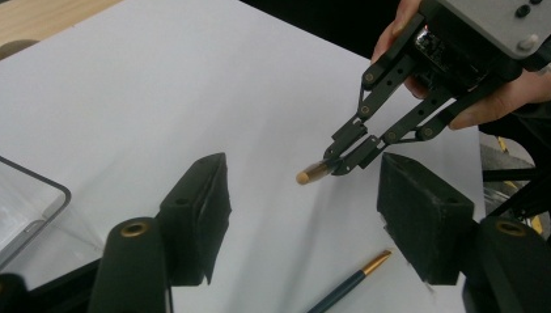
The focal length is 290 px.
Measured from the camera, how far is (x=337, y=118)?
33.1cm

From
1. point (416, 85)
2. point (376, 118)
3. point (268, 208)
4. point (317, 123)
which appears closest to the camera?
point (416, 85)

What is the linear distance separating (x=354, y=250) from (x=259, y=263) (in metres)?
0.083

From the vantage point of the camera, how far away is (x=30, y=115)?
0.239 metres

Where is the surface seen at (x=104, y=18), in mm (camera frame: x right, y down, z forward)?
(-204, -163, 335)

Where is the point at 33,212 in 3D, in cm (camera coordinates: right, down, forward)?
(-16.6, 3.9, 19.4)

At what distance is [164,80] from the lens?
30.1 cm

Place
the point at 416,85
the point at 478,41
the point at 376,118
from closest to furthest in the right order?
the point at 478,41 < the point at 416,85 < the point at 376,118

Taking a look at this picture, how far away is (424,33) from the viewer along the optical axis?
0.561 ft

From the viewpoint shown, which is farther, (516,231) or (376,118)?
(376,118)

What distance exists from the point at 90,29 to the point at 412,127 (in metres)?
0.350

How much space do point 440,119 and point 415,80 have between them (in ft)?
0.135

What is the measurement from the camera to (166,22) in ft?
1.176

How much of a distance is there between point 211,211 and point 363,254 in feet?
0.653

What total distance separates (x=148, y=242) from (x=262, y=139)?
228mm

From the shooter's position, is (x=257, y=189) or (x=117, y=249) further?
(x=257, y=189)

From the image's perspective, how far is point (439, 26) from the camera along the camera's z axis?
141 mm

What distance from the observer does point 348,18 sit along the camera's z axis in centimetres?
96.1

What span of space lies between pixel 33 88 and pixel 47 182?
0.607 feet

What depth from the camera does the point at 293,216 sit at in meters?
0.246

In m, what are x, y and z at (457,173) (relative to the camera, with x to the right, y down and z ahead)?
(0.213, 0.020, 0.329)

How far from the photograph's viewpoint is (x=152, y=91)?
28.9 centimetres

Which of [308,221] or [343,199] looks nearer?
[308,221]
